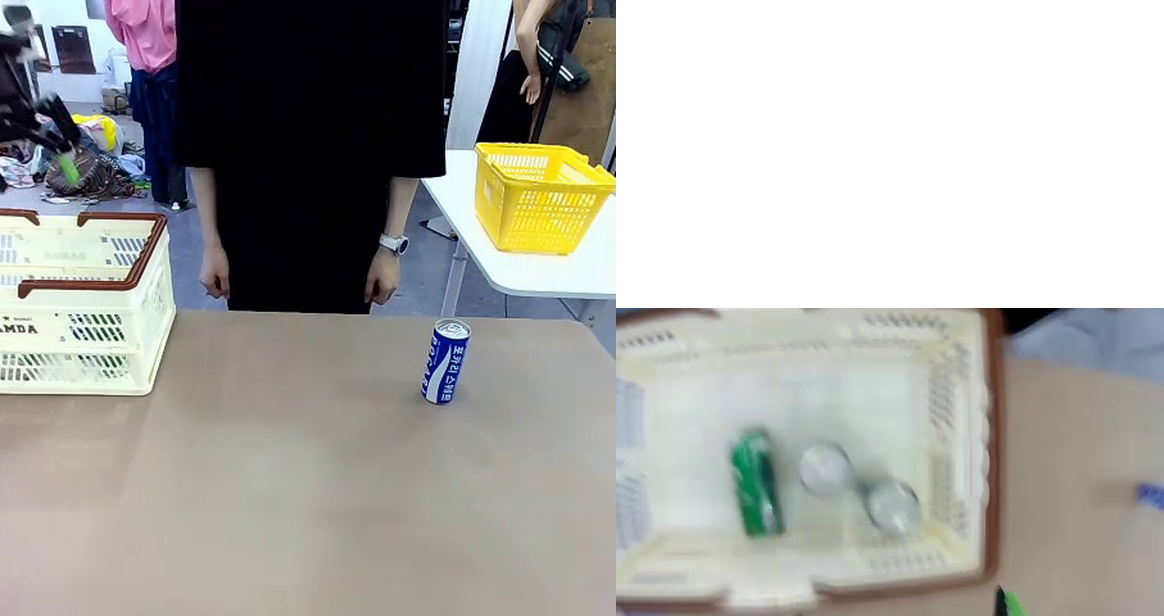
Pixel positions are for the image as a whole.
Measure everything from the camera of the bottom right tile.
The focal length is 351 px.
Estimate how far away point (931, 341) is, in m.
0.36
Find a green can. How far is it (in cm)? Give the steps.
Position in the image: (755, 483)
Endpoints: (747, 430), (764, 536)
Size in pixels = √((764 − 747)² + (536 − 430)²) = 107 px
Actual size ≈ 12.3 cm
Depth = focal length × actual size / size in pixels = 351 × 12.3 / 107 = 40.3 cm
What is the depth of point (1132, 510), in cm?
56.5
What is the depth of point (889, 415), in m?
0.45
